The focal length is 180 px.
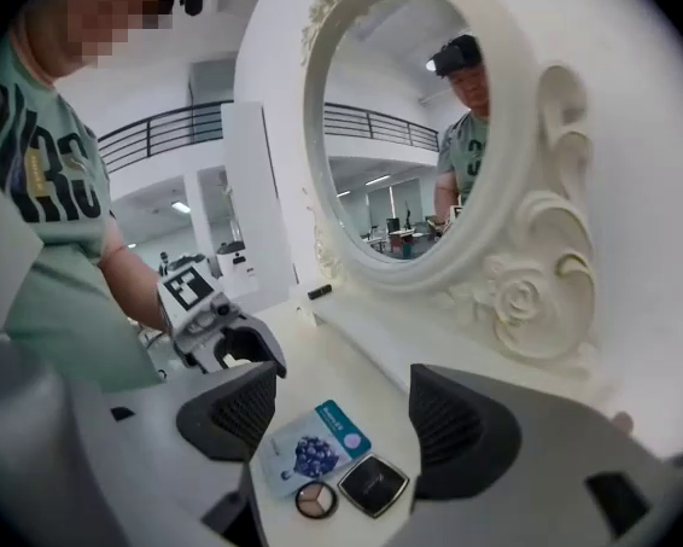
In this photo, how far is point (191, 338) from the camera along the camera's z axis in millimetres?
184

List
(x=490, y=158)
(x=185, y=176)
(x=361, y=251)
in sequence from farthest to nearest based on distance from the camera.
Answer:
(x=185, y=176) → (x=361, y=251) → (x=490, y=158)

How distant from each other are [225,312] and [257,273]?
2.959 ft

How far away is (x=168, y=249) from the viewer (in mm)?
2906

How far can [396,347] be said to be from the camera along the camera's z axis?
0.27 meters

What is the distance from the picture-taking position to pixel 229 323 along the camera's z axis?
0.23 metres

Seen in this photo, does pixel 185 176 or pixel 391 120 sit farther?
pixel 391 120

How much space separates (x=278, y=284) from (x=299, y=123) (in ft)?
2.99

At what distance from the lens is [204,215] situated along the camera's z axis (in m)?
2.68

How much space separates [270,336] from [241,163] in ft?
3.67

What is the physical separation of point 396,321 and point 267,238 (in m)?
0.97

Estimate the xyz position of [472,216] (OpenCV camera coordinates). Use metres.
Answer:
(0.151, -0.066, 0.179)

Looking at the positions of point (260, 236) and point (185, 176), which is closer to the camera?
point (260, 236)

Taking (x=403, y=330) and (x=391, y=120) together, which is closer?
(x=403, y=330)

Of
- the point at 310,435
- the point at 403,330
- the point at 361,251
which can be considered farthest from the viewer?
the point at 361,251

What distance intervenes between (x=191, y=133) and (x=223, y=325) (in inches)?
187.88

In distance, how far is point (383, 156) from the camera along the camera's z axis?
12.051 ft

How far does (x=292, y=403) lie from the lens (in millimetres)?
288

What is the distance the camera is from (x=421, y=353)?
247 millimetres

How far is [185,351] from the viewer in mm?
170

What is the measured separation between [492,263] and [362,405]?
0.951 ft

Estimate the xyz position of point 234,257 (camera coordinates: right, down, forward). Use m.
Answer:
(-1.416, -0.212, 2.191)

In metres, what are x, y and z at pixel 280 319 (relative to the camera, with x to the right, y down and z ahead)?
(-0.220, 0.166, 0.624)
